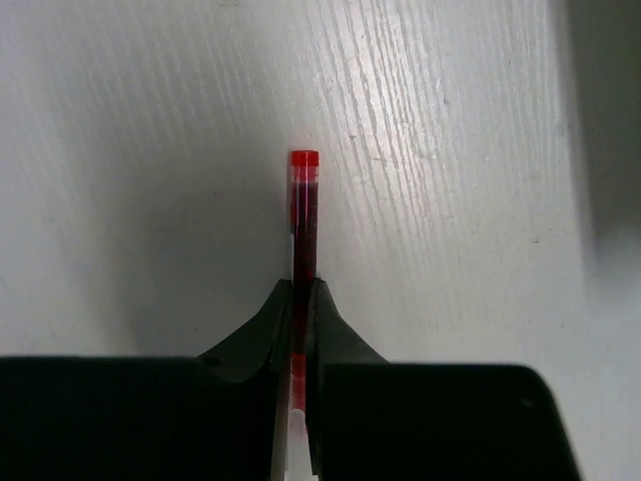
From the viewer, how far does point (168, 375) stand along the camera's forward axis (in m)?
0.03

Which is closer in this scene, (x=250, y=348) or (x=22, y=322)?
(x=250, y=348)

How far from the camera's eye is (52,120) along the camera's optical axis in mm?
127

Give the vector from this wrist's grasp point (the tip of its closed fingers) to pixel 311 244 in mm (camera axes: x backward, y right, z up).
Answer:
(7, 3, 17)

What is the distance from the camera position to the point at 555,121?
0.453 ft

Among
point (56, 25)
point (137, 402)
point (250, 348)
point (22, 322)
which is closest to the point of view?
point (137, 402)

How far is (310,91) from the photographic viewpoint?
13.0 centimetres

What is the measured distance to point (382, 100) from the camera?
132 mm

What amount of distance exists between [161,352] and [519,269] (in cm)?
14.4

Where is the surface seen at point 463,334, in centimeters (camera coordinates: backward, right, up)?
(-16.0, 5.8, -3.6)

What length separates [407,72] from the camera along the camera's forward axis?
13.0cm

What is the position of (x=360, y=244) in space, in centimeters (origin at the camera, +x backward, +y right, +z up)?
(-14.6, 1.5, 0.1)

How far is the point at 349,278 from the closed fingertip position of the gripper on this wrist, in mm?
18

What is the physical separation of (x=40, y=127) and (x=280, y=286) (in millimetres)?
95

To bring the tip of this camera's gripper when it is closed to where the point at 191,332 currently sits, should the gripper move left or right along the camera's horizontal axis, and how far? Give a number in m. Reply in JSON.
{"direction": "left", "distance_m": 0.044}

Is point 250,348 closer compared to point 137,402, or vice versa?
point 137,402

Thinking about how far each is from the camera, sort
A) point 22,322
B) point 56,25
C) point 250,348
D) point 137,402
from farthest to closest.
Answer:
1. point 22,322
2. point 56,25
3. point 250,348
4. point 137,402

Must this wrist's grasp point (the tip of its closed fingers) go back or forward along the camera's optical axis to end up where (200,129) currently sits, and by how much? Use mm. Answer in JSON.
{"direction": "back", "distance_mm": 18}

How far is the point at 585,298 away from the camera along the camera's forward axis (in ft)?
0.52

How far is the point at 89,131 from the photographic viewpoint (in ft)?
0.42

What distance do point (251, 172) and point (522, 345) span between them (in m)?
0.13

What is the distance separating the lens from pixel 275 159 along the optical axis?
0.14m

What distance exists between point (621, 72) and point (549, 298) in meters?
0.09

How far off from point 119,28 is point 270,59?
48mm

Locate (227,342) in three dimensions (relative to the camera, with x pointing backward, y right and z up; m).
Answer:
(-0.088, -0.021, -0.021)

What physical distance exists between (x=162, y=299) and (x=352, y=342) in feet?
0.29
